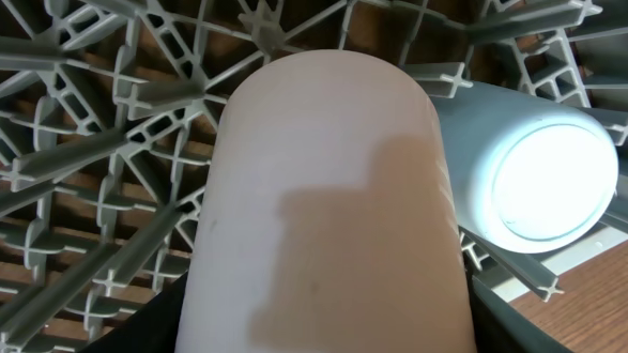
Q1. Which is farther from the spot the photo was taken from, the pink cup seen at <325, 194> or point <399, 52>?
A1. point <399, 52>

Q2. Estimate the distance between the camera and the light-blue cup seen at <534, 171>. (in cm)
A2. 12.0

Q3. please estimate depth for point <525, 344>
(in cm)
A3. 6.3

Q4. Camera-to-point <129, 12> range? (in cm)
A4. 18.0

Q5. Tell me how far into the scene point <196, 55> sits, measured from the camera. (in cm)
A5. 19.0

